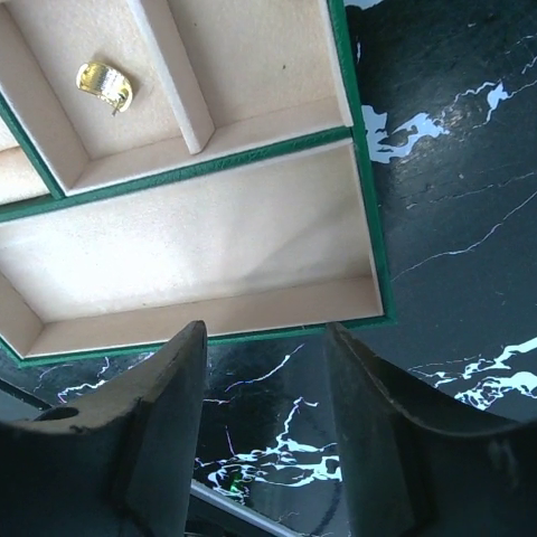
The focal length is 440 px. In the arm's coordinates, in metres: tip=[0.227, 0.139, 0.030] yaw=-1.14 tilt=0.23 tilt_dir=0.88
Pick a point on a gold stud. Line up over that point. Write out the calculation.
Gold stud: pixel (99, 78)
Spot straight below the gripper: (269, 302)
Error right in the image ~ -0.045 m
Error up in the image ~ 0.077 m
Image right, in the arm's axes = (cos(yaw), sin(yaw)) = (cos(-1.14), sin(-1.14)) = (0.418, -0.909)
Image up, in the arm's axes = (-sin(yaw), cos(yaw)) = (0.909, 0.418)
Move = error right * image right + error up * image up = -0.045 * (0.418, -0.909) + 0.077 * (0.909, 0.418) = (0.051, 0.073) m
New position = tip + move = (0.227, 0.139) + (0.051, 0.073) = (0.278, 0.212) m
Length of the move = sqrt(0.051**2 + 0.073**2) = 0.089 m
Lined up before the move (within 0.02 m)? 0.089 >= 0.02, so no
